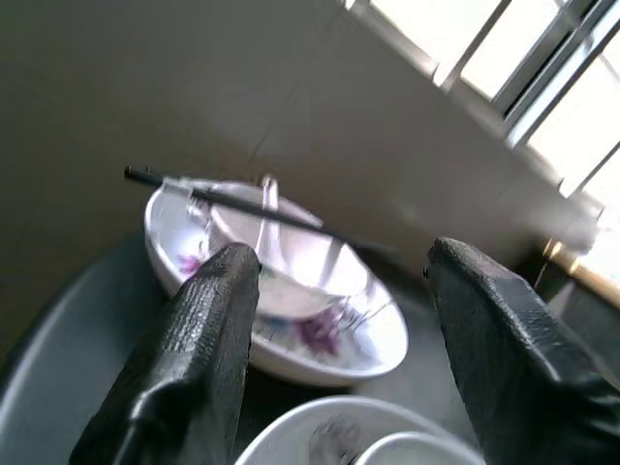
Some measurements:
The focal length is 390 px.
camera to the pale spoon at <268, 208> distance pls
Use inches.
12.3 in
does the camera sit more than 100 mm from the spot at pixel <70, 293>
yes
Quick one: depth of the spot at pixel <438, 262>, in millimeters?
96 mm
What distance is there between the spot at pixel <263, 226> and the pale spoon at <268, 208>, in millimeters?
15 mm
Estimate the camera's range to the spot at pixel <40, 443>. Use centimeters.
14.5 cm
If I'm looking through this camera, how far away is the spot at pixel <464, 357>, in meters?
0.077 m
